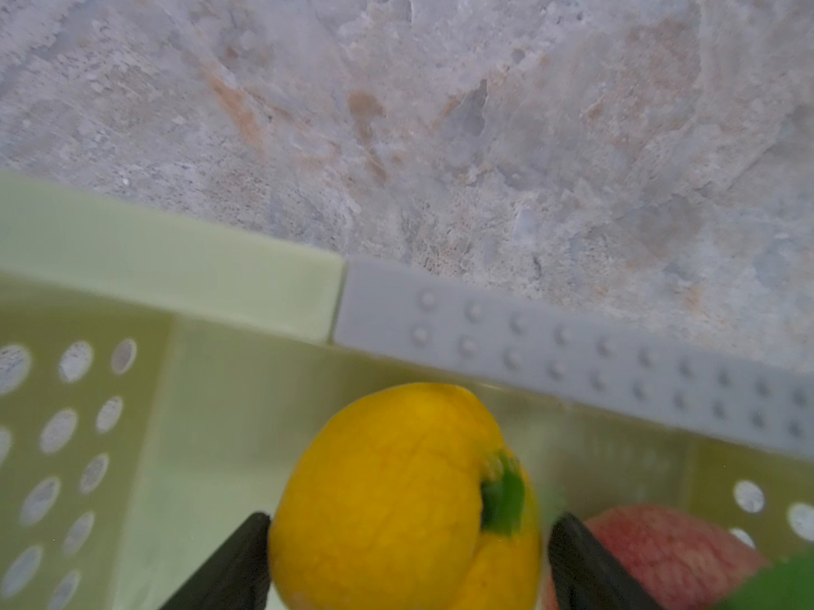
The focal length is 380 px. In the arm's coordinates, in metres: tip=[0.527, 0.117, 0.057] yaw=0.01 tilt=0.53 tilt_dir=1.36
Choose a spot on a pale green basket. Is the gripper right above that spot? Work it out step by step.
Pale green basket: at (126, 374)
Going straight down, the gripper lands at: (417, 535)
Gap right in the picture ~ -0.081 m
Gap up in the picture ~ 0.037 m
Picture right, in the arm's axes = (cos(yaw), sin(yaw)) = (cos(0.01), sin(0.01)) = (1.000, 0.010)
Picture up, in the arm's axes = (-sin(yaw), cos(yaw)) = (-0.010, 1.000)
Move = gap right * picture right + gap up * picture up = -0.081 * (1.000, 0.010) + 0.037 * (-0.010, 1.000) = (-0.081, 0.036) m
Goal = tip + move = (0.527, 0.117) + (-0.081, 0.036) = (0.446, 0.153) m
Distance to move = sqrt((-0.081)**2 + 0.036**2) = 0.089 m
Lined up (within 0.02 m)? 0.089 >= 0.02, so no
